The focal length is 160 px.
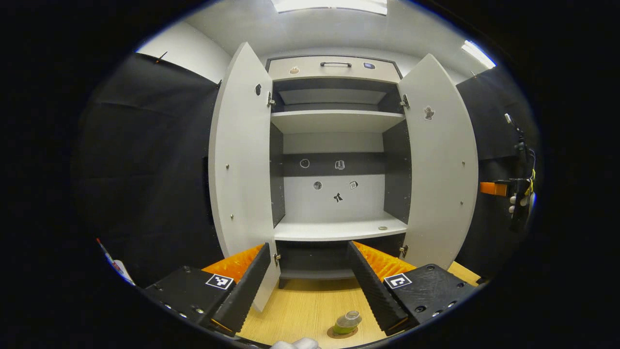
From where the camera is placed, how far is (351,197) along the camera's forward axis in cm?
67.3

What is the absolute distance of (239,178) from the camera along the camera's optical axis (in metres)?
0.266

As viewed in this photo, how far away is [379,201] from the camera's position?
66.8 cm

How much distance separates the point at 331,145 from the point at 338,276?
596 mm

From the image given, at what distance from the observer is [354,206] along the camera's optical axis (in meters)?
0.675

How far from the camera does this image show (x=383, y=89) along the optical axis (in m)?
0.462

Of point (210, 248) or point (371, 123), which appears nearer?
point (371, 123)

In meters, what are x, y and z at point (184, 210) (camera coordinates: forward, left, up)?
(0.627, 0.684, -0.212)

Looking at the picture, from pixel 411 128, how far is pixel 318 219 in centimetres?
52.6

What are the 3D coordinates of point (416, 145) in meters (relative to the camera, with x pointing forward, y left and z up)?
(0.376, -0.322, 0.105)

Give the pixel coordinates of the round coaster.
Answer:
(335, 336)

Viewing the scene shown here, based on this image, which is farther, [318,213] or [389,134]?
[318,213]

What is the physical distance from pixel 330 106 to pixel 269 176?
1.572 feet

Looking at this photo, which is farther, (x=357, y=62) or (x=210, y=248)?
(x=210, y=248)

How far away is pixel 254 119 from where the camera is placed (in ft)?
1.055

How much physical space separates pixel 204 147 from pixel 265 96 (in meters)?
0.670

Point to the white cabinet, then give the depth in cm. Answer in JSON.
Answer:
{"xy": [334, 230], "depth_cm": 48.1}

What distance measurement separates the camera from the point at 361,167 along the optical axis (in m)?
0.662

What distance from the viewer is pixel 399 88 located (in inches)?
15.65
